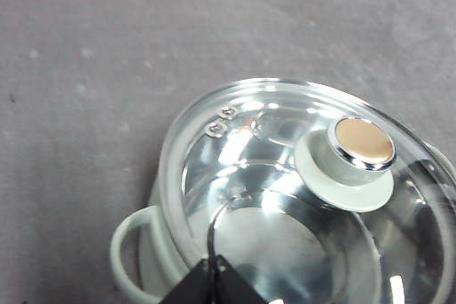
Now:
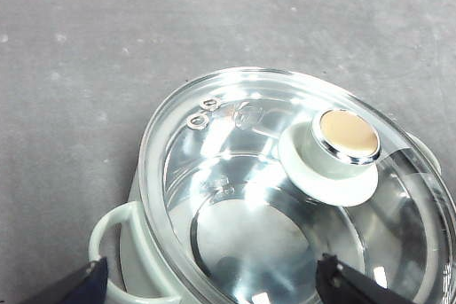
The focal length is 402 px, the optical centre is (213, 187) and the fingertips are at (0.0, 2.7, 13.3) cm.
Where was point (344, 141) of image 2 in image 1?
[359, 147]
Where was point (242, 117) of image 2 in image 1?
[259, 126]
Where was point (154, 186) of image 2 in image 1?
[173, 191]
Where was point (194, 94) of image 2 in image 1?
[213, 103]
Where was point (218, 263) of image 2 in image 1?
[235, 270]
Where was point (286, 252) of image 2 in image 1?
[301, 259]
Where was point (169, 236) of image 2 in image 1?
[187, 238]
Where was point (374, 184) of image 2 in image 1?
[390, 190]
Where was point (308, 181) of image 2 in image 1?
[323, 187]
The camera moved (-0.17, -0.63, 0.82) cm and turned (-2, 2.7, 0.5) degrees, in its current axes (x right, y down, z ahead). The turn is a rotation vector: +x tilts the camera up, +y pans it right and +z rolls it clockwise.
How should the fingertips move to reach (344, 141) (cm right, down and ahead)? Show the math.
Same point in image 1: (359, 147)
Lens distortion: small
Without the rotation = (359, 147) rotated by (2, -2.7, -0.5) degrees = (338, 132)
Parallax in y = 132 - 141 = -9 px, too small to triangulate
Depth ≈ 24.3 cm
Right of the camera = (x - centre x) * depth / focal length = (344 - 213) * 24.3 / 402 = 7.9 cm
Down from the camera = (y - centre y) * depth / focal length = (141 - 187) * 24.3 / 402 = -2.8 cm
From the fingertips = (right, down, depth) - fingertips = (7.9, -2.8, 24.3) - (0.0, 2.7, 13.3) = (7.9, -5.5, 11.0) cm
Between the fingers? no
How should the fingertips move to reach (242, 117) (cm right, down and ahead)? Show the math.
Same point in image 1: (259, 126)
Lens distortion: small
Without the rotation = (259, 126) rotated by (2, -2.7, -0.5) degrees = (240, 112)
Parallax in y = 112 - 117 = -5 px, too small to triangulate
Depth ≈ 33.3 cm
Right of the camera = (x - centre x) * depth / focal length = (242 - 213) * 33.3 / 402 = 2.4 cm
Down from the camera = (y - centre y) * depth / focal length = (117 - 187) * 33.3 / 402 = -5.8 cm
From the fingertips = (right, down, depth) - fingertips = (2.4, -5.8, 33.3) - (0.0, 2.7, 13.3) = (2.4, -8.5, 20.0) cm
Between the fingers? no
